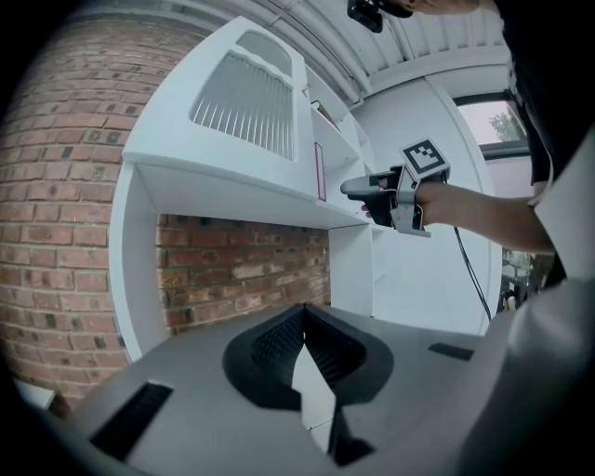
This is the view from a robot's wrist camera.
Point (292, 234) from point (278, 301), distance, in centimetres?
30.8 centimetres.

What depth would a depth sensor at the camera report for point (247, 262), in centimetres?
48.6 centimetres.

Taking 130 centimetres as the threshold, is point (292, 234) beyond it from the camera?
No.

Which has the lower depth value, point (261, 307) or point (282, 165)?
Point (282, 165).

How far off is point (269, 163) from whoever took this picture, in centimetres?
19.7 centimetres.

